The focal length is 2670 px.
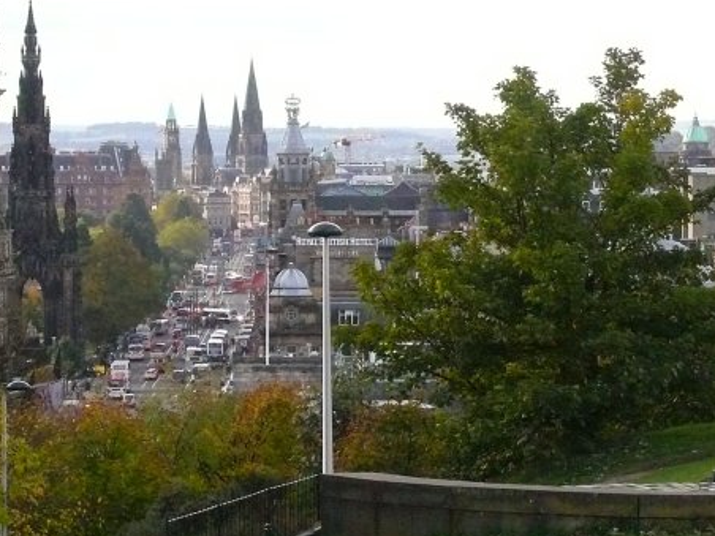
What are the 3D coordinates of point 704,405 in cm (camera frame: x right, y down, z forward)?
(501, 199, 3839)

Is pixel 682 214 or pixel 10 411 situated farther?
pixel 10 411

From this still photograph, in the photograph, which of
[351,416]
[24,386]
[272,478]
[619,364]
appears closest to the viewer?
[619,364]

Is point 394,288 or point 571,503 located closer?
point 571,503

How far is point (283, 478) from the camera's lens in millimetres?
52192

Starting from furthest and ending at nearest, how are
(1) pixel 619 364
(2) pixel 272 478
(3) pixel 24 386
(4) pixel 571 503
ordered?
(2) pixel 272 478 > (3) pixel 24 386 > (1) pixel 619 364 > (4) pixel 571 503

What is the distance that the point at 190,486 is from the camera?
2322 inches

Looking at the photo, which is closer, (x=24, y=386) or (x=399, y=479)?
(x=399, y=479)

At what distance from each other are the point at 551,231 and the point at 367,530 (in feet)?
53.7

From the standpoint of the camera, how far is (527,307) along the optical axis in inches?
1434

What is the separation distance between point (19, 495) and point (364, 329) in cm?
1305

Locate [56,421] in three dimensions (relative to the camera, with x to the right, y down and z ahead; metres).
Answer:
(-7.76, 3.96, 69.40)

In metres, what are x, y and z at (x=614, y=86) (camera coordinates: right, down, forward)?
(3.99, -2.83, 41.45)

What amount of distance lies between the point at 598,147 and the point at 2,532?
46.8 ft

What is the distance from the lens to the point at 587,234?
36955 mm

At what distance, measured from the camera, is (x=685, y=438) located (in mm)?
34638

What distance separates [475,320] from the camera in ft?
121

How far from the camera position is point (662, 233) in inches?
1516

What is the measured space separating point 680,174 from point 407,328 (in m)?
6.42

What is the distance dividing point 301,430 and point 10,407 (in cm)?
817

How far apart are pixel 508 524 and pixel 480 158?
68.5ft

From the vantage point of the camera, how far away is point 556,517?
64.1ft

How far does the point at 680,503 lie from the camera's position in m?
19.2
